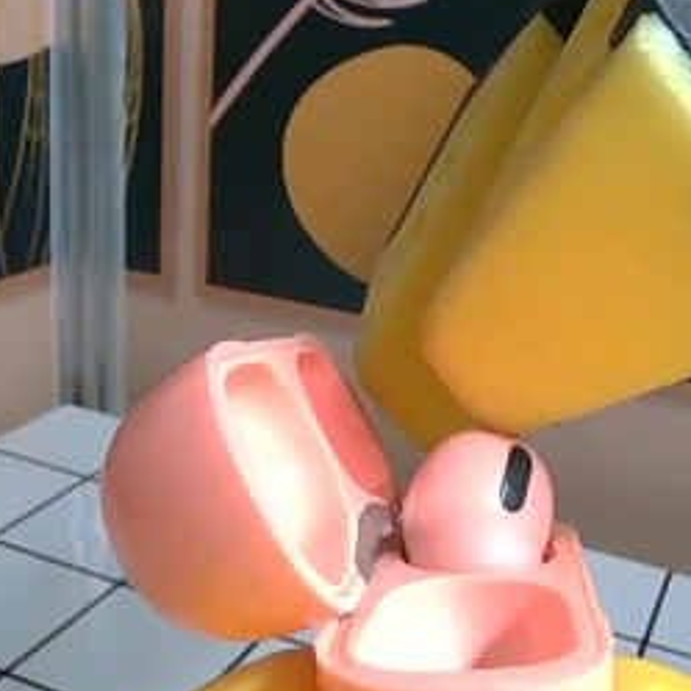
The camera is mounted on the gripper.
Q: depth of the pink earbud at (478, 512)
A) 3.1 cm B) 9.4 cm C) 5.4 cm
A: B
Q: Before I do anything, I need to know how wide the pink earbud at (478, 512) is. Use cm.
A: 1.4 cm
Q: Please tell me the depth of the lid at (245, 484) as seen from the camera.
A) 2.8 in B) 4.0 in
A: A
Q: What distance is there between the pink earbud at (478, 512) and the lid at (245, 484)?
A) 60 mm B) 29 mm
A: B
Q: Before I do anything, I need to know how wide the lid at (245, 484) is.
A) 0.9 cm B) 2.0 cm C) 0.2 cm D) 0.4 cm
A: B
